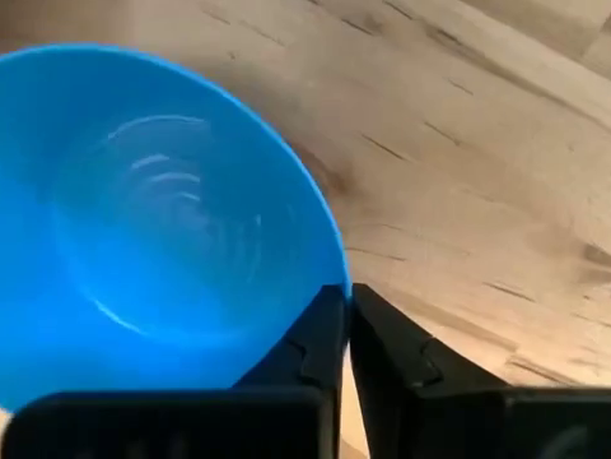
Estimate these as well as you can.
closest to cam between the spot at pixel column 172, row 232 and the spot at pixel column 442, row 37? the spot at pixel column 442, row 37
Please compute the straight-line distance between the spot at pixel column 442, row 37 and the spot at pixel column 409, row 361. 9.8cm
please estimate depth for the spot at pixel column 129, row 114 12.6cm
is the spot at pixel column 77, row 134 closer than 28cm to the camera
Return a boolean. true
